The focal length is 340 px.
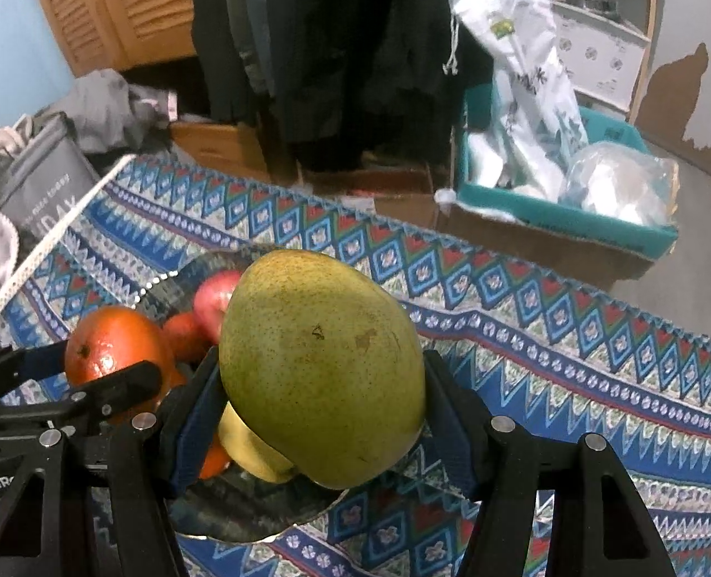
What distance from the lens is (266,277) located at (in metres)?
0.10

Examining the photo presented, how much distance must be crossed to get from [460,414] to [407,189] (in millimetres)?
634

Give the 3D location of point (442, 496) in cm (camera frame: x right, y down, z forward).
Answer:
(6.1, 13.9, 19.4)

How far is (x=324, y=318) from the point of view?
3.40 inches

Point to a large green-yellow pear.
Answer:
[321, 365]

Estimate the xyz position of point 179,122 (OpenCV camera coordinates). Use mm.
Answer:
(-486, -464, 787)

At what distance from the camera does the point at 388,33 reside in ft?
1.39

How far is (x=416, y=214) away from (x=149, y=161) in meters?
0.47

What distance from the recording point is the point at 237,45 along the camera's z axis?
436 millimetres

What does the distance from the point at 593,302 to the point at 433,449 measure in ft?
0.63

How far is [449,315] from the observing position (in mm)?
278

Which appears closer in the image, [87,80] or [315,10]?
[315,10]

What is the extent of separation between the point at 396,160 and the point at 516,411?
0.61 metres

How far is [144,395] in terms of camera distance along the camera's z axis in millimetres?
131

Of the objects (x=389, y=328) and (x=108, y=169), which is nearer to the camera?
(x=389, y=328)

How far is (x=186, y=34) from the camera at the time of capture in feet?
1.68

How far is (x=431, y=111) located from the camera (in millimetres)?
493

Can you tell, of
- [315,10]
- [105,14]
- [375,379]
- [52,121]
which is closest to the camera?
[375,379]
